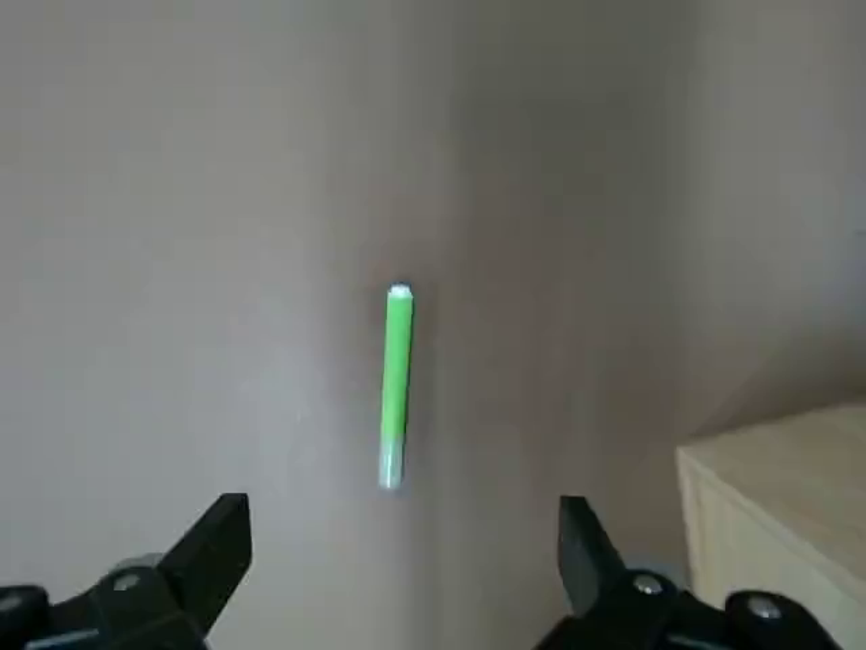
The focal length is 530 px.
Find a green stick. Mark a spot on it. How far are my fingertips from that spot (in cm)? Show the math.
Where the fingertips would meet: at (407, 503), depth ≈ 15.6 cm
Green stick: at (395, 385), depth ≈ 33.9 cm
Ahead = object depth - fingertip depth = 33.9 - 15.6 = 18.3 cm
Right of the fingertips ≈ -1.7 cm
Down from the fingertips ≈ -1.7 cm
Total distance = √(ahead² + right² + down²) = √(18.3² + (-1.7)² + (-1.7)²) = 18.5 cm
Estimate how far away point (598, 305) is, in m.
0.340
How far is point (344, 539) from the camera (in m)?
0.357
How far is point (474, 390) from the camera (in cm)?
34.5
